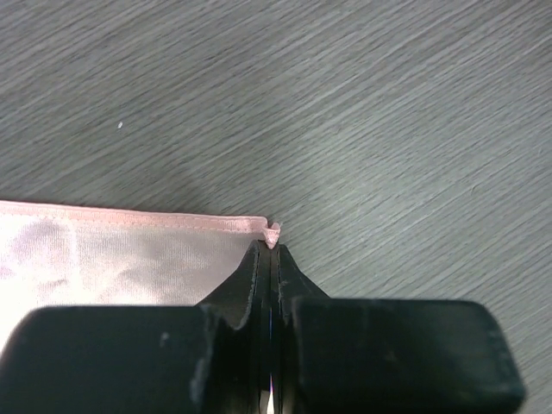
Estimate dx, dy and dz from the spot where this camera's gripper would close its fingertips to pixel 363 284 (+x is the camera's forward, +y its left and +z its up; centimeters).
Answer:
(1.1, -4.4, -1.7)

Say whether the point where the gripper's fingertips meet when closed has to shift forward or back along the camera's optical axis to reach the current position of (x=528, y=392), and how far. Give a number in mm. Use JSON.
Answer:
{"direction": "forward", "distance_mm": 29}

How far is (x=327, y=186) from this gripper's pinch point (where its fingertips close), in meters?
0.038

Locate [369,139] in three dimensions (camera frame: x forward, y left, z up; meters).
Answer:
(0.152, -0.042, 0.031)

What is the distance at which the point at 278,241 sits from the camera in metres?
0.152

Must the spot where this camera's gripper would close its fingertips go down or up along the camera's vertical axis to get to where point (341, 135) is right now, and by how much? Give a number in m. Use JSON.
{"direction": "up", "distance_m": 0.051}

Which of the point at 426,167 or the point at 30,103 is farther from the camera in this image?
the point at 426,167

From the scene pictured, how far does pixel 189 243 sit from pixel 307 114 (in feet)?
0.251

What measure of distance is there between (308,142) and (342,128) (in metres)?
0.017

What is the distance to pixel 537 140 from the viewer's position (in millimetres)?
162

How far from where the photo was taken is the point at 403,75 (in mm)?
150

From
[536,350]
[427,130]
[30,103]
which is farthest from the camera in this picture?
[536,350]

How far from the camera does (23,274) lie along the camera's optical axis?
14.1 centimetres

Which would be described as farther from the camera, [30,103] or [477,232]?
[477,232]

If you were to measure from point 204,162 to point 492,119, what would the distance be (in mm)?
135

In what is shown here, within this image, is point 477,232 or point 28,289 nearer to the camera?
point 28,289

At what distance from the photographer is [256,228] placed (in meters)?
0.150

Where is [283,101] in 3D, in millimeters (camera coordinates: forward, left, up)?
(146, -3, 46)

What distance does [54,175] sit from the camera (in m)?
0.138

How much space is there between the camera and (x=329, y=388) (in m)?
0.029

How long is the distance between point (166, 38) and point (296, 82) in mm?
56

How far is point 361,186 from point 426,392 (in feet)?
0.428

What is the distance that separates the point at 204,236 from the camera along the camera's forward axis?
0.488 ft

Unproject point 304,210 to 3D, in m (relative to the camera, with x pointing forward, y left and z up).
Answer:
(0.152, -0.012, -0.001)

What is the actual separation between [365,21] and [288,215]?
9.0 centimetres

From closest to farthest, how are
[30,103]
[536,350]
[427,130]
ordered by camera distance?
[30,103] → [427,130] → [536,350]

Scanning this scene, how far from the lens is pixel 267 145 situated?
147 millimetres
